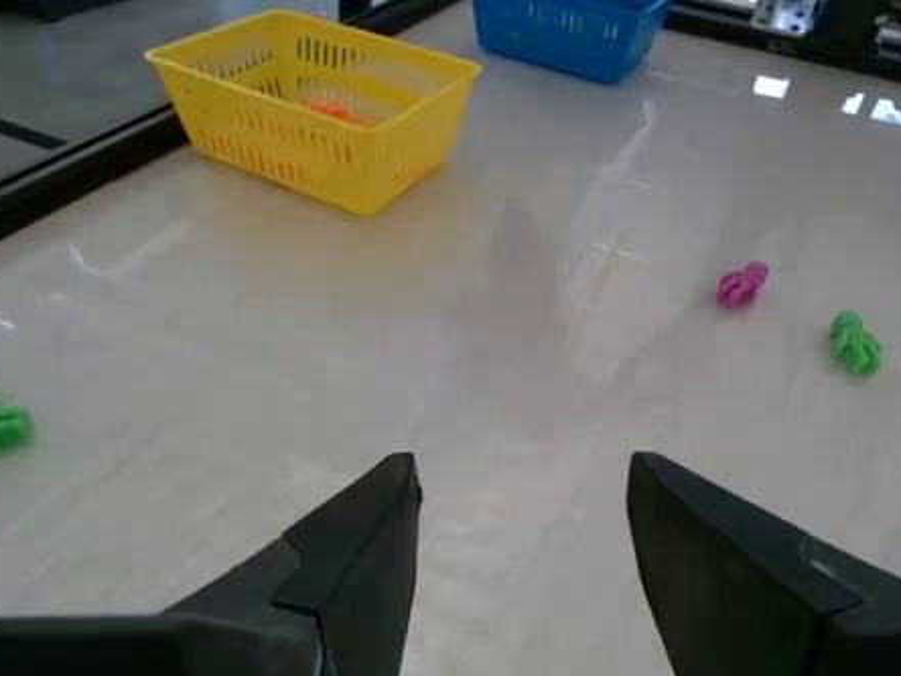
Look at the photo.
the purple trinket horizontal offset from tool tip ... Right by 0.134 meters
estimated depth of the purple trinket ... 0.342 meters
